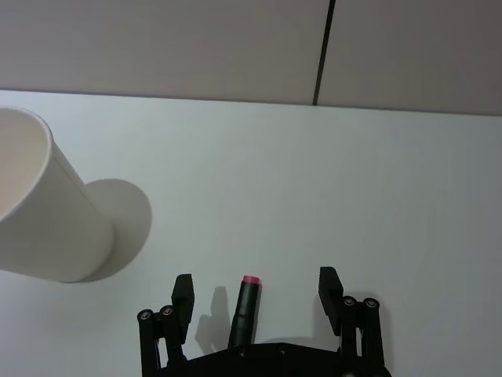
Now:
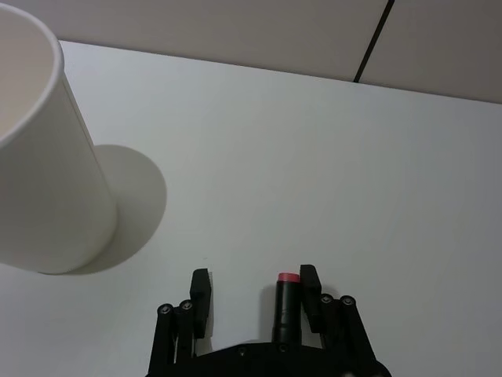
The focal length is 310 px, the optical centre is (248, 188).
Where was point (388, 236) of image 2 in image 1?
[328, 264]
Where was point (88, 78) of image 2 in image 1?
[110, 152]
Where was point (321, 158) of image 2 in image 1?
[280, 205]
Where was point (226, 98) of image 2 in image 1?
[210, 161]
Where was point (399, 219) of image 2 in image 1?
[338, 250]
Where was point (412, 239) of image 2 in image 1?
[347, 266]
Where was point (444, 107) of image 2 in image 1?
[381, 157]
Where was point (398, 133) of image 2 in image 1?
[342, 181]
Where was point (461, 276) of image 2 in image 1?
[384, 293]
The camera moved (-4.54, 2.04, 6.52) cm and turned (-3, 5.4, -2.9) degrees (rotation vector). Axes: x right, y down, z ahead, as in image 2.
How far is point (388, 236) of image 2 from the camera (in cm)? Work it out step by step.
Match in image 1: (328, 264)
Lens distortion: small
With the camera's turn undone = (328, 264) rotated by (3, -5.4, 2.9) degrees = (293, 249)
Disparity in x = 293 - 388 = -95 px
Pixels from centre = 293 - 248 = 45 px
Depth = (focal length · move right - pixels from centre · move ahead) / disparity = (310 · (-4.54) - 45 · 6.52) / (-95) = (-1407.4 - 293.4) / (-95) = -1700.8 / (-95) = 17.9 cm
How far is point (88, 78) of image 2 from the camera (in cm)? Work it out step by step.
Match in image 1: (110, 152)
Lens distortion: small
With the camera's turn undone = (110, 152) rotated by (3, -5.4, 2.9) degrees = (75, 125)
Disparity in y = 125 - 78 = 47 px
Pixels from centre = 125 - 188 = -63 px
Depth = (focal length · move down - pixels from centre · move ahead) / disparity = (310 · 2.04 - (-63) · 6.52) / 47 = (632.4 - (-410.76)) / 47 = 1043.16 / 47 = 22.2 cm
